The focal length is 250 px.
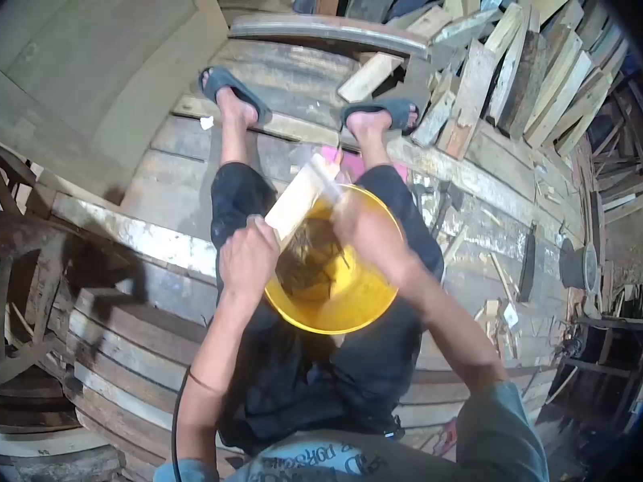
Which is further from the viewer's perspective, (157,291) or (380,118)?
(380,118)

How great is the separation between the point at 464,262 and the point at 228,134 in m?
0.838

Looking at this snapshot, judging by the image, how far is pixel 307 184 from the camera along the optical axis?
37.8 centimetres

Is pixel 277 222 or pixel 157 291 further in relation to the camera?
pixel 157 291

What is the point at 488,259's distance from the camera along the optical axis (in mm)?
777

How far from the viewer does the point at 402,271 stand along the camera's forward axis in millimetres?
311

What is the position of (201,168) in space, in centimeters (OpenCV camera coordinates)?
(-34.4, -21.1, 63.0)

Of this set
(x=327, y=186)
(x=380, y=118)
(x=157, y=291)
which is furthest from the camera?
(x=380, y=118)

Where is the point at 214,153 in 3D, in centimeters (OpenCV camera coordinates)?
(-31.3, -26.2, 65.2)

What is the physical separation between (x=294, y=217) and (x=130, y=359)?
0.549 meters

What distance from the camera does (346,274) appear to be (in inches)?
26.17

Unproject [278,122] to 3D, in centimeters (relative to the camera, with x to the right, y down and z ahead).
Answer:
(-12.6, -36.3, 68.8)

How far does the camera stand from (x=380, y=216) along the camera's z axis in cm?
34.2

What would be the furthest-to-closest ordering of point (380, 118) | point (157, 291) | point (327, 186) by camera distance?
point (380, 118)
point (157, 291)
point (327, 186)

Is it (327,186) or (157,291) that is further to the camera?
(157,291)

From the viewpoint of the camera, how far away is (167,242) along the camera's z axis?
58.6cm

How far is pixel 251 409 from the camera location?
0.329 meters

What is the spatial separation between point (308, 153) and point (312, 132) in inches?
2.84

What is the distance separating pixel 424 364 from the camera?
0.668 meters

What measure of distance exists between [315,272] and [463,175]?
2.146 feet

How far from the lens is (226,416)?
0.324m

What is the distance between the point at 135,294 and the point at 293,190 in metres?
0.563

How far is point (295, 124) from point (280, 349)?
62.4cm
